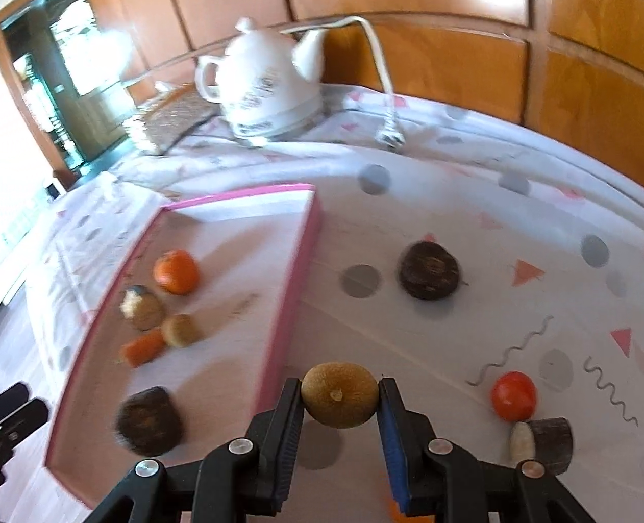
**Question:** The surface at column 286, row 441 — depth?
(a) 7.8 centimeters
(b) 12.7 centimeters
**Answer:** a

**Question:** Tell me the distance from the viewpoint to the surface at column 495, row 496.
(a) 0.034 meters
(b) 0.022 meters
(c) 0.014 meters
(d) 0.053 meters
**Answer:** d

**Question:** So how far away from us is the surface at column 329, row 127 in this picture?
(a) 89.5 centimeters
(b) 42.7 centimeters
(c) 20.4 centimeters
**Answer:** b

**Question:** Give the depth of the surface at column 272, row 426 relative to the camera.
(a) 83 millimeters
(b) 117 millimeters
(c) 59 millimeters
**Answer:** a

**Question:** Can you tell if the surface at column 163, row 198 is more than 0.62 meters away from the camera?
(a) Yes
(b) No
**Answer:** b

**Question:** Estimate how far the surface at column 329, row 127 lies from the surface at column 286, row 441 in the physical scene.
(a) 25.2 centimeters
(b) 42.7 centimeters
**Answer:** b

